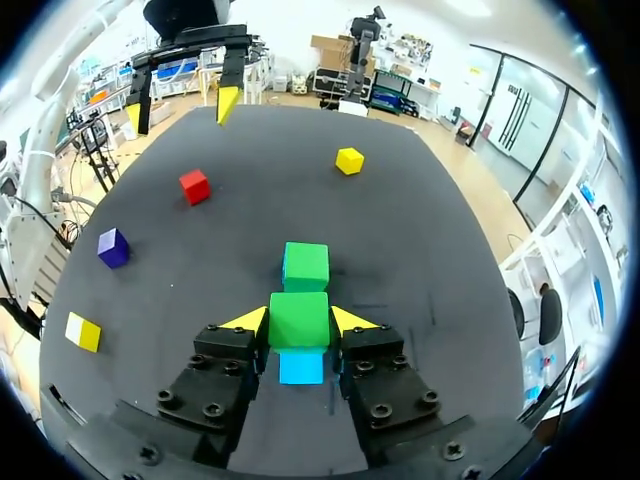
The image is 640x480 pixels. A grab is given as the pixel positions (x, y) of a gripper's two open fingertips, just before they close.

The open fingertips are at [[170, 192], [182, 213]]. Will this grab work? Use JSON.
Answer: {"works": false, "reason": "misses"}

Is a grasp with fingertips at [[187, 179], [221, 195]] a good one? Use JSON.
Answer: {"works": true}

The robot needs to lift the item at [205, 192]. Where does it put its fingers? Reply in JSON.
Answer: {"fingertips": [[178, 200], [212, 183]]}

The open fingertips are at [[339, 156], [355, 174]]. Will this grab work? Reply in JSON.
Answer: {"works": true}

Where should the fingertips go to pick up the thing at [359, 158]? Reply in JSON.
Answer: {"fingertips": [[334, 167], [365, 167]]}

